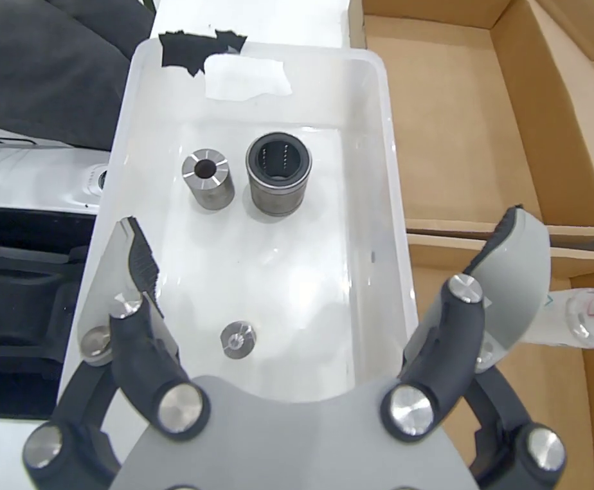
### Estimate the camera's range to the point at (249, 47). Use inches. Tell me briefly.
Somewhere near 8.9 in.

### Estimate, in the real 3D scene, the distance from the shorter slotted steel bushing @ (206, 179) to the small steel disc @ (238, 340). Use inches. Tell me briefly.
They're about 5.0 in apart.

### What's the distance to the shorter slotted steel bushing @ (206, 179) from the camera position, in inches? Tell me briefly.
The depth is 9.8 in.

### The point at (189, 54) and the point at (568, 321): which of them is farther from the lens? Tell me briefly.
The point at (189, 54) is further.

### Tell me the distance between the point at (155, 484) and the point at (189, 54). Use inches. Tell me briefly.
About 10.6 in.

